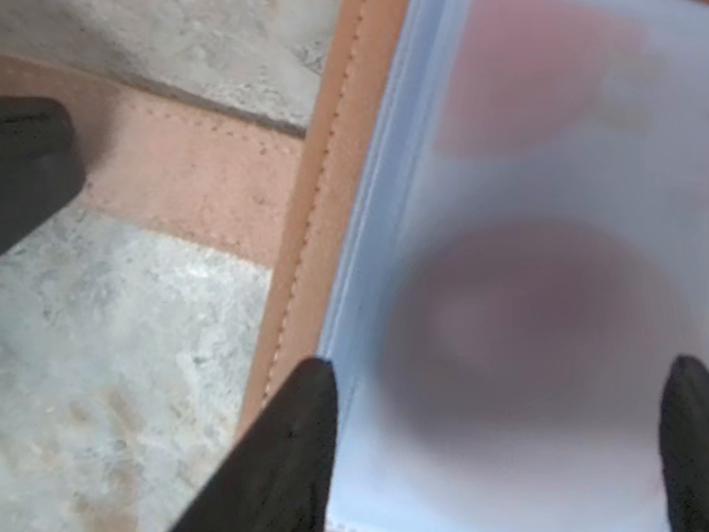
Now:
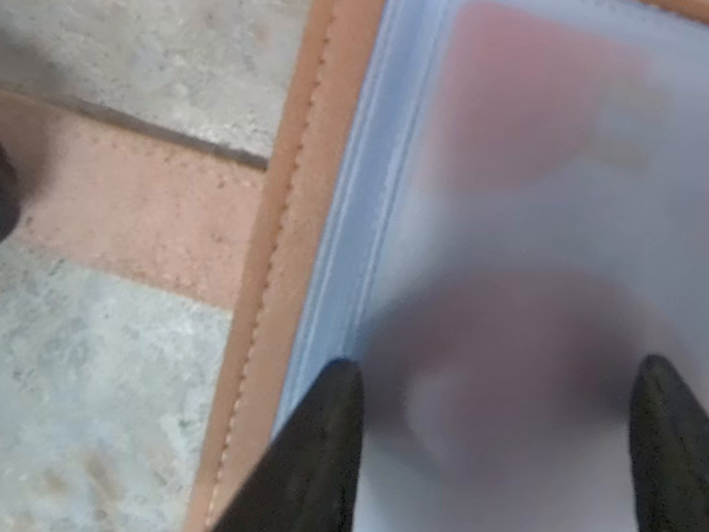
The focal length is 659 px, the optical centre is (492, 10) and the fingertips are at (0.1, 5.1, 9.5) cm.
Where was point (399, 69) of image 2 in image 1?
[424, 44]
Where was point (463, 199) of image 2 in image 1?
[477, 159]
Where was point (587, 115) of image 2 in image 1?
[588, 82]
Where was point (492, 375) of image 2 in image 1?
[507, 318]
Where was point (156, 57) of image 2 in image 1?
[178, 22]
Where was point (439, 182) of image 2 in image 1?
[455, 144]
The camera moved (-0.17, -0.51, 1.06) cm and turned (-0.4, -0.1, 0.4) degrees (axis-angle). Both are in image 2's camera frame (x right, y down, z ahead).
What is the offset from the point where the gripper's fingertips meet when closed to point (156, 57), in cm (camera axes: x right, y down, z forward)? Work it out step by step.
Match in image 1: (178, 22)
Lens distortion: small
With the camera's turn undone = (178, 22) rotated by (0.4, 0.1, -0.4) degrees = (180, 20)
Disparity in y = 20 - 57 = -37 px
Pixels from centre = 20 - 10 = 10 px
Depth = (focal length * move down - pixels from centre * move ahead) / disparity = (659 * (-0.51) - 10 * 1.06) / (-37) = (-336.09 - 10.6) / (-37) = -346.69 / (-37) = 9.4 cm
Right of the camera = (x - centre x) * depth / focal length = (156 - 492) * 9.4 / 659 = -4.8 cm
Down from the camera = (y - centre y) * depth / focal length = (57 - 10) * 9.4 / 659 = 0.7 cm
Offset = (right, down, depth) - fingertips = (-4.8, 0.7, 9.4) - (0.1, 5.1, 9.5) = (-4.9, -4.4, -0.1) cm
Would closing now pinch that exact spot? no
